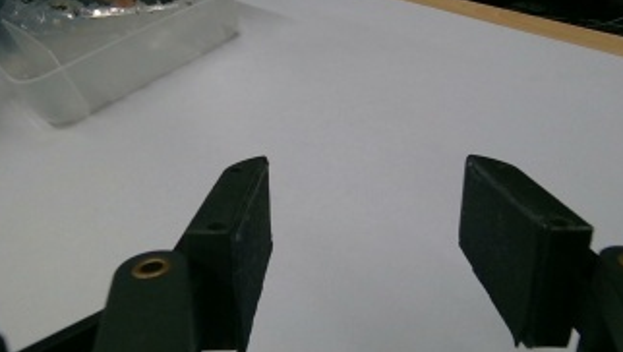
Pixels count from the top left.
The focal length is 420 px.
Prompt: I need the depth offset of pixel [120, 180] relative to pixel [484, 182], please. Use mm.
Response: 220 mm

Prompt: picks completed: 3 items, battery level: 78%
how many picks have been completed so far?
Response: 3 items have been picked so far.

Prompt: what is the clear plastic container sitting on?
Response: the white surface

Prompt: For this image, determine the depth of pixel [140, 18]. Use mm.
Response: 428 mm

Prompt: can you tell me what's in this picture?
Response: two black gripper fingers are held open over a mostly empty white surface, with a see-through plastic bin of shiny stuff at the top left.

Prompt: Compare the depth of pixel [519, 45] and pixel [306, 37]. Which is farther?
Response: pixel [306, 37]

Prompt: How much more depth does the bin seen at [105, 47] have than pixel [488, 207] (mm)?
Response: 274 mm

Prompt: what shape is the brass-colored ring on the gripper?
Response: it's round, like a small ring.

